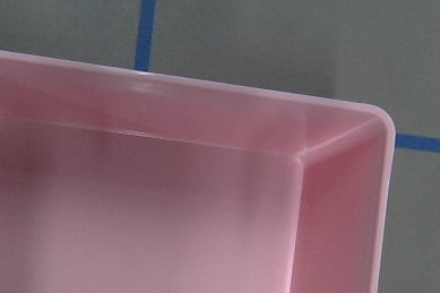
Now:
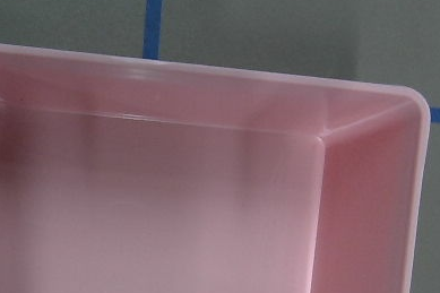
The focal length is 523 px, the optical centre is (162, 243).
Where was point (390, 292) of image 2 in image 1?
out of view
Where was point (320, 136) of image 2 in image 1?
[299, 155]
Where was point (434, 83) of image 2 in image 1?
[408, 110]
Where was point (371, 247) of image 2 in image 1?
[343, 257]
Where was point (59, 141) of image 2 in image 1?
[52, 151]
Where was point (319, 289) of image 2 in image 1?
out of view
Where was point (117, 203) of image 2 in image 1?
[104, 211]
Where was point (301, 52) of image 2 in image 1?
[283, 77]
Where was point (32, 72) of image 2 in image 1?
[28, 81]
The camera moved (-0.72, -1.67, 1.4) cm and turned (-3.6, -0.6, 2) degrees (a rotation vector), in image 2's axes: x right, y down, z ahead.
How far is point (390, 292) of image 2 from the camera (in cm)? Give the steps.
Match in image 1: out of view, so can't triangulate
Depth by eye ≈ 27.2 cm
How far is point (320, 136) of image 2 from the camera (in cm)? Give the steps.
Match in image 1: (299, 155)
Lens distortion: small
Without the rotation = (299, 155) rotated by (3.6, 0.6, -2) degrees = (303, 116)
Parallax in y = 116 − 136 = -20 px
Pixels from centre = 116 − 243 = -127 px
Depth = (focal length × move down − pixels from centre × move ahead) / parallax = (523 × (-1.67) − (-127) × 1.4) / (-20) = (-873.41 − (-177.8)) / (-20) = -695.61 / (-20) = 34.8 cm
